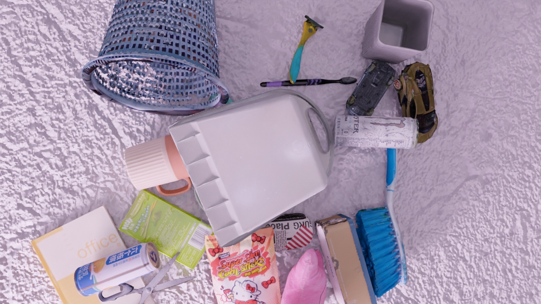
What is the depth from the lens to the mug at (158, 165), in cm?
69.5
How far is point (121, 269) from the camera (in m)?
0.647
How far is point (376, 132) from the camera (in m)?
0.685
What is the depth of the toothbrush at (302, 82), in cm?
74.6
